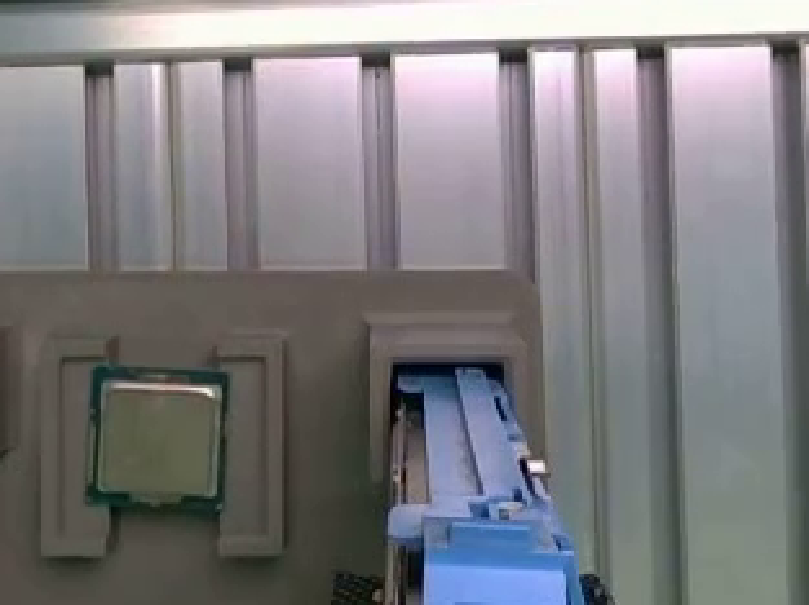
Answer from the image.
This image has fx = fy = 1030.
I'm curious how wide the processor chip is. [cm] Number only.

3.6

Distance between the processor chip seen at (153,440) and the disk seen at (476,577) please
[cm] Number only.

16.5

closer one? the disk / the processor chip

disk

